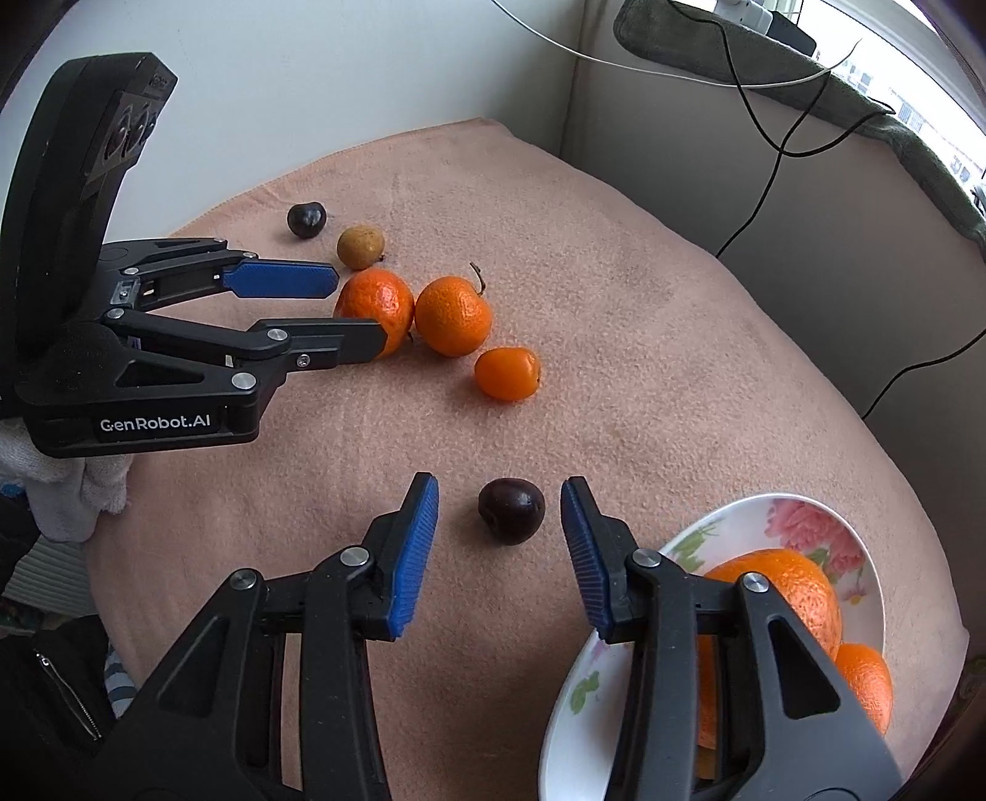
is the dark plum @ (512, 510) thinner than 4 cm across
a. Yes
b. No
a
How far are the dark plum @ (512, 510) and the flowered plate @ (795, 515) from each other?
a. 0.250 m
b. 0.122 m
b
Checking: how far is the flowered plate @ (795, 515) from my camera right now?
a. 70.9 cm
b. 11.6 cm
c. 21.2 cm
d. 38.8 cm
b
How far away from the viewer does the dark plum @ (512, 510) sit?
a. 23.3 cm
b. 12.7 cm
b
